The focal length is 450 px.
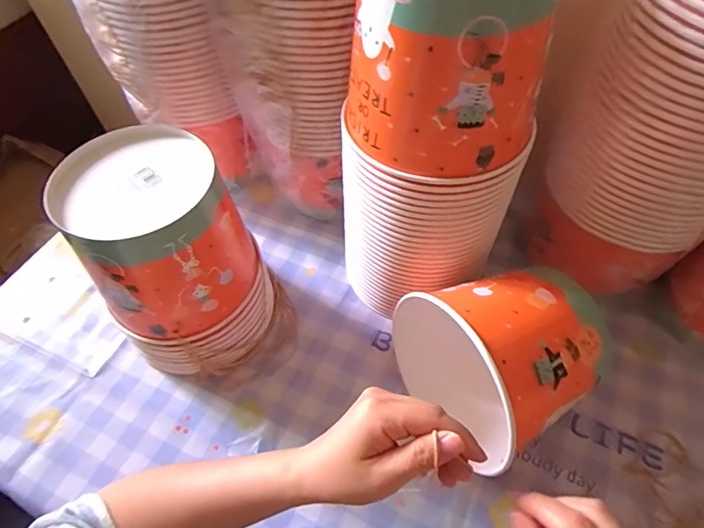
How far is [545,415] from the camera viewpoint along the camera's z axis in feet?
1.186

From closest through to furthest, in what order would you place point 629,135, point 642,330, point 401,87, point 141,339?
1. point 401,87
2. point 629,135
3. point 141,339
4. point 642,330

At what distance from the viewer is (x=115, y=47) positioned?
47.0 cm

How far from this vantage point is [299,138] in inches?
19.11

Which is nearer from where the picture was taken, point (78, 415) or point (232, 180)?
point (78, 415)

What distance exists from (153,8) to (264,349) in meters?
0.356

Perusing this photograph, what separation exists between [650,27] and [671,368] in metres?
0.370

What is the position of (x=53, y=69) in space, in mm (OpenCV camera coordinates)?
(-677, -442, 1032)

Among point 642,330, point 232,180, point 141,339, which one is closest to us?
point 141,339

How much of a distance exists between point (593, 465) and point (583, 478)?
1.7 cm

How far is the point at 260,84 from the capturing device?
0.450 m

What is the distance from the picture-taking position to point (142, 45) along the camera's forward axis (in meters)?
0.447

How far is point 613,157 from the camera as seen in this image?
37.6 centimetres

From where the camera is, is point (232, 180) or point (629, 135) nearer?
point (629, 135)

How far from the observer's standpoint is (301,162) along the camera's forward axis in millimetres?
516

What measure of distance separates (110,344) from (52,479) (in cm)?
14.1

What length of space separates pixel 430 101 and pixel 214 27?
0.896ft

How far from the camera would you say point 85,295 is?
0.552 metres

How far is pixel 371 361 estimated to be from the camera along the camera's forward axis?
505mm

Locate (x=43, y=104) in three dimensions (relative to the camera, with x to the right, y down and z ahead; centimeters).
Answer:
(-69.3, -35.7, 102.1)

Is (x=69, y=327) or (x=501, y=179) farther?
(x=69, y=327)

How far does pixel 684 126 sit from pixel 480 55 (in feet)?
0.557

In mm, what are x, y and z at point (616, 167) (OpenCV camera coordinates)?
(221, -80, 379)
